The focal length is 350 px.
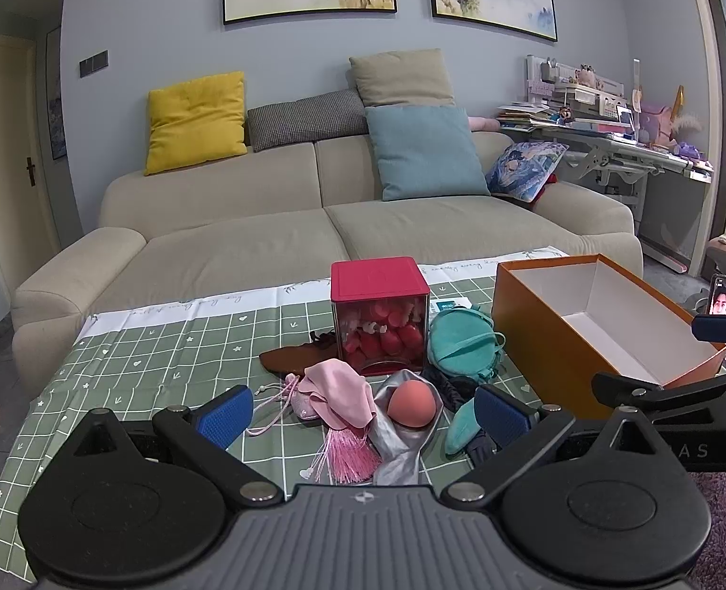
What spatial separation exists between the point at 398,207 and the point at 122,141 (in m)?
1.278

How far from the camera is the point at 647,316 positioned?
0.390 m

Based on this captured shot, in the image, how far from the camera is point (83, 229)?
1.327m

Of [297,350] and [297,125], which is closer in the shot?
[297,350]

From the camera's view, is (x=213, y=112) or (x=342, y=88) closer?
(x=213, y=112)

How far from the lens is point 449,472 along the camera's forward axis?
12.13 inches

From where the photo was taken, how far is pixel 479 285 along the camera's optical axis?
655 mm

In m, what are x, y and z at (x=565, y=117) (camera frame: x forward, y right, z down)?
(1.407, 1.013, -0.900)

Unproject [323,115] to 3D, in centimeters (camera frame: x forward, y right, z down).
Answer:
(128.9, -16.0, -72.0)

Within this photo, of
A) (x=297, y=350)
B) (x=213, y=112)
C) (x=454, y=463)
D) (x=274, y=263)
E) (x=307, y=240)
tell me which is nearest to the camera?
(x=454, y=463)

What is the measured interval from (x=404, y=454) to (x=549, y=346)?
0.663 feet

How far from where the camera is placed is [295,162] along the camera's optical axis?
1.284m

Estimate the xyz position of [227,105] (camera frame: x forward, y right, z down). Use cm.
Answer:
(121.8, -55.0, -77.5)

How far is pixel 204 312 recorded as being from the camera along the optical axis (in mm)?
625

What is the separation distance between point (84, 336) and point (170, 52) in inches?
50.97

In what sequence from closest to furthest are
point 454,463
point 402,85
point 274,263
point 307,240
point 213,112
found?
point 454,463 < point 274,263 < point 307,240 < point 213,112 < point 402,85

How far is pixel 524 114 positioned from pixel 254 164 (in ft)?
3.951

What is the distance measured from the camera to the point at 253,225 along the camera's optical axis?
107.9 cm

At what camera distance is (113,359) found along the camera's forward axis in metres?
0.497

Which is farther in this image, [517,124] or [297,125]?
[517,124]

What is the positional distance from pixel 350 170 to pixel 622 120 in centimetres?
153.6

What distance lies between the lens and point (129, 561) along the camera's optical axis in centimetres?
3.3

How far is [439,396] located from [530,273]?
0.803 ft
